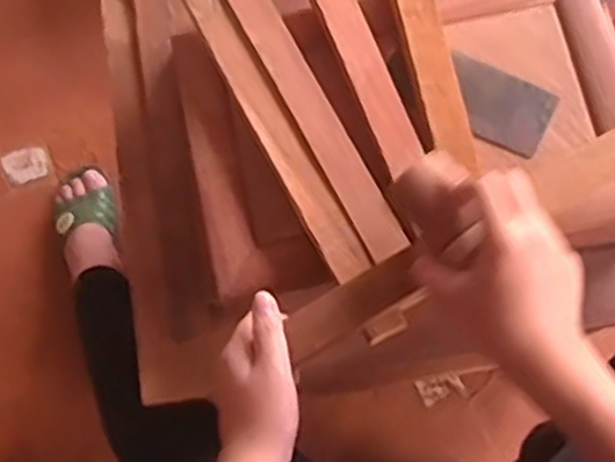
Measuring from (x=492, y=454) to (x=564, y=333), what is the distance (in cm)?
70.1

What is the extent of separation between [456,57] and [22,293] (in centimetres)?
76.9

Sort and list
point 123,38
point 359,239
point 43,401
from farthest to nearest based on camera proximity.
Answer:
point 43,401 → point 123,38 → point 359,239

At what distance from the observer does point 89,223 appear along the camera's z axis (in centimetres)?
118.1

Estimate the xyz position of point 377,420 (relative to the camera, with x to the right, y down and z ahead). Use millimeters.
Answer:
(101, 272, 1178)

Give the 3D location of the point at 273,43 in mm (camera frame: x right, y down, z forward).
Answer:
(-28, -153, 680)

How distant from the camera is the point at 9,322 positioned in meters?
1.19

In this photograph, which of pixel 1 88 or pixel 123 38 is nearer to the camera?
pixel 123 38

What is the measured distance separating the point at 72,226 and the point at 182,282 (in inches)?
21.16

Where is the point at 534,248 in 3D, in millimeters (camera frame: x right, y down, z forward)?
(145, 11, 526)

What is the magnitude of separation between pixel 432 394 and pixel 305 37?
0.65m

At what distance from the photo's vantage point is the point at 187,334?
2.296 feet

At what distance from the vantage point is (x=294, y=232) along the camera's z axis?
663 mm

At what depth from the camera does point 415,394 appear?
3.844 ft

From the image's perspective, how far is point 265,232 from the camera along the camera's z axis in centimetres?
66.7

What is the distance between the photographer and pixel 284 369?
56.7 cm

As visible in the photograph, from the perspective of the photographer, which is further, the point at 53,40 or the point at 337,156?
the point at 53,40

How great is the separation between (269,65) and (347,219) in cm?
14.4

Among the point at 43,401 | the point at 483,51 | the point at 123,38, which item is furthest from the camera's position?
the point at 43,401

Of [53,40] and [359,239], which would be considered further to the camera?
[53,40]

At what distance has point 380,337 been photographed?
0.62 m

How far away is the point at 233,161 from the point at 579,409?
13.24 inches

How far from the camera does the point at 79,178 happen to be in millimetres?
1225
